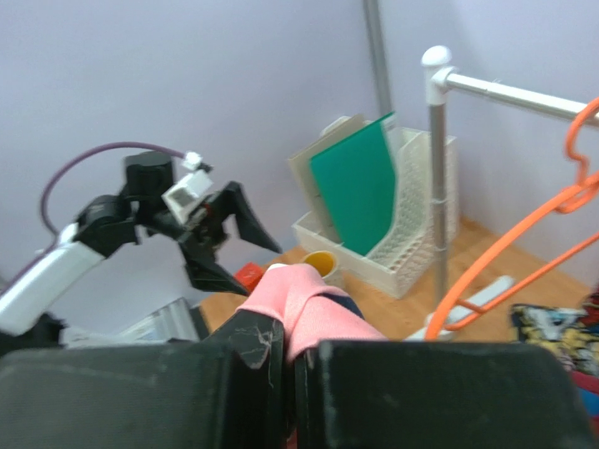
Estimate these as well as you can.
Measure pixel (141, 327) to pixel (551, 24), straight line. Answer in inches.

42.2 in.

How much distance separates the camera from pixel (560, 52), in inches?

23.2 in.

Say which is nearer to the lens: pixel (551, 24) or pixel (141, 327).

Pixel (551, 24).

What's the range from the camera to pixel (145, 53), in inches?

30.1 in.

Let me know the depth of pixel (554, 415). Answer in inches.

1.2 in.

